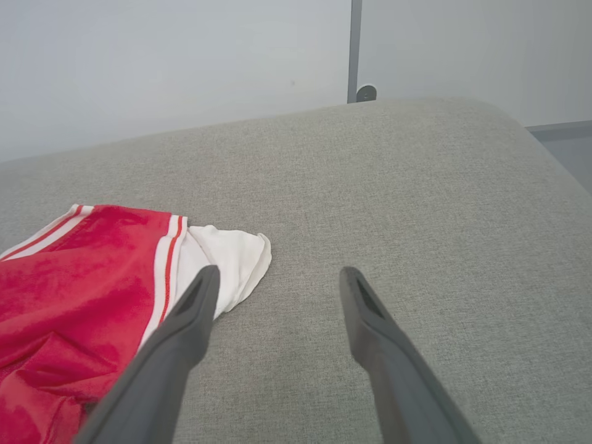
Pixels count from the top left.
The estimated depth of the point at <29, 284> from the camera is 22.7 cm.
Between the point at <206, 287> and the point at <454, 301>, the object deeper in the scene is the point at <454, 301>.
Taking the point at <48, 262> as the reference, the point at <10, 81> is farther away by 25.2 cm.
